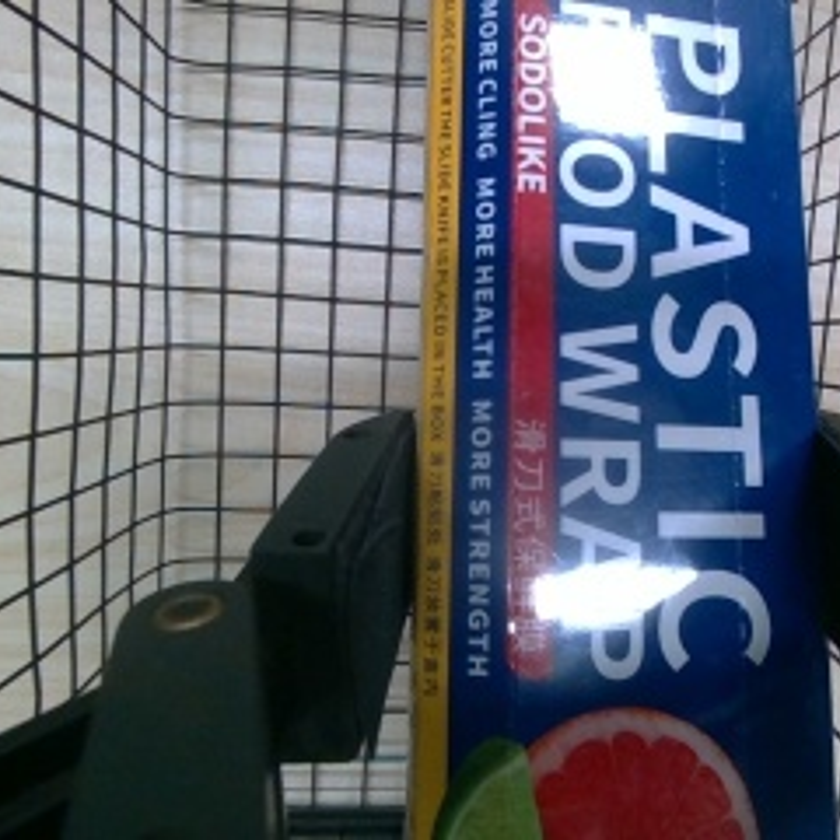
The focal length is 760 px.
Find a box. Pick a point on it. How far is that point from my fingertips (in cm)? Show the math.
Where the fingertips would meet: pixel (600, 470), depth ≈ 11.4 cm
Box: pixel (621, 659), depth ≈ 7.8 cm
Ahead = object depth − fingertip depth = 7.8 − 11.4 = -3.6 cm
Right of the fingertips ≈ -0.1 cm
Down from the fingertips ≈ 1.7 cm
Total distance = √(ahead² + right² + down²) = √((-3.6)² + (-0.1)² + 1.7²) = 4.0 cm
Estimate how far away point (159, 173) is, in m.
0.173
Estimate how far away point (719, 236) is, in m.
0.090
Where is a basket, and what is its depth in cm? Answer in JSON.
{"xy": [187, 131], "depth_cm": 17.3}
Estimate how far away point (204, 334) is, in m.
0.179
